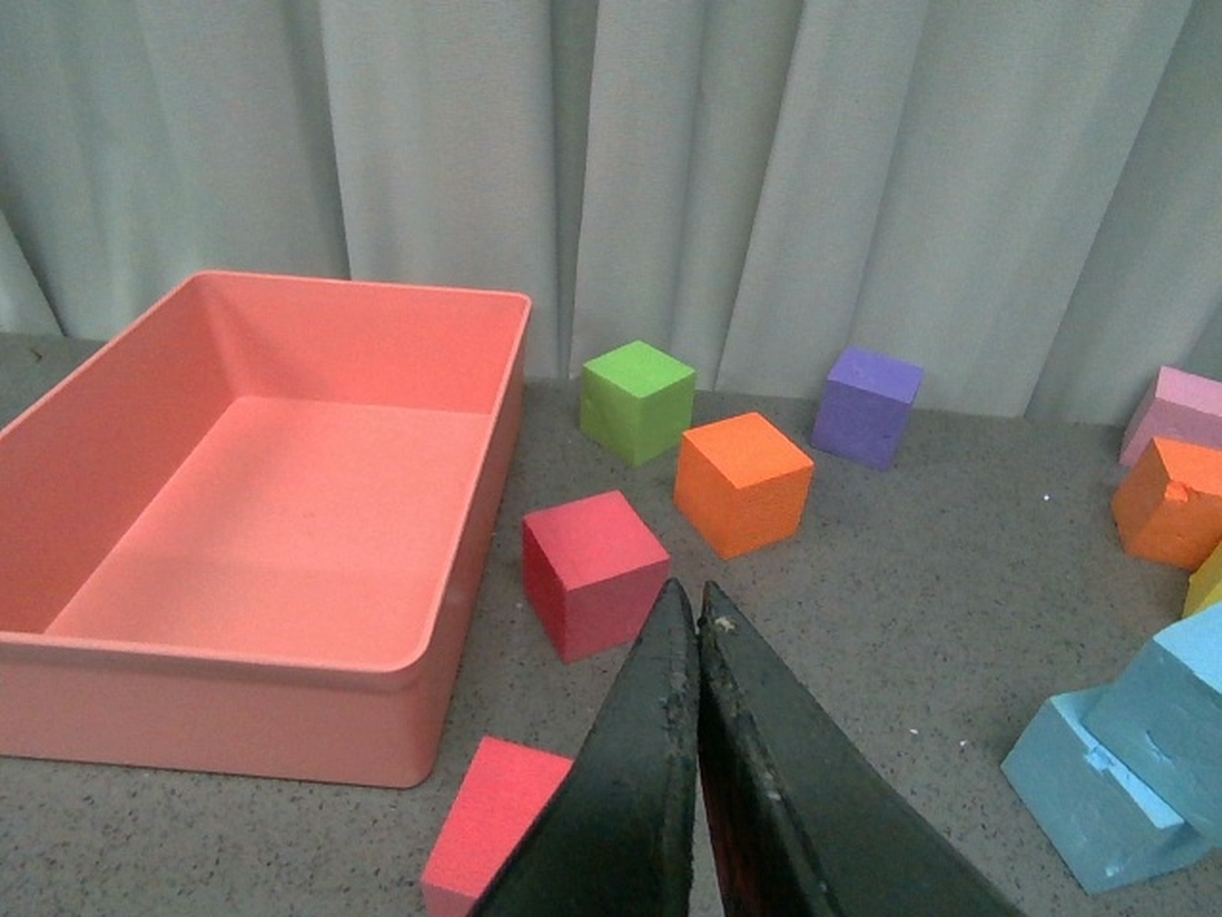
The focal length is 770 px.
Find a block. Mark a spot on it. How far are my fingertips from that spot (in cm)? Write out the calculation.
Where the fingertips would meet: at (687, 608), depth ≈ 10.2 cm
Block: at (745, 478), depth ≈ 46.2 cm
Ahead = object depth − fingertip depth = 46.2 − 10.2 = 36.0 cm
Right of the fingertips ≈ 7.1 cm
Down from the fingertips ≈ -1.3 cm
Distance = √(ahead² + right² + down²) = √(36.0² + 7.1² + (-1.3)²) = 36.7 cm
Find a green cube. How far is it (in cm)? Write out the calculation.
Location: (638, 392)
Edges: (604, 444), (664, 353)
Size in pixels = √((664 − 604)² + (444 − 353)²) = 109 px
Physical size ≈ 8.2 cm
Distance from the camera = focal length × physical size ÷ size in pixels = 770 × 8.2 ÷ 109 = 57.9 cm
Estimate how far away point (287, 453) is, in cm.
54.6
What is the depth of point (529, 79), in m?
0.52
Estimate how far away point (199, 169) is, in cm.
55.9
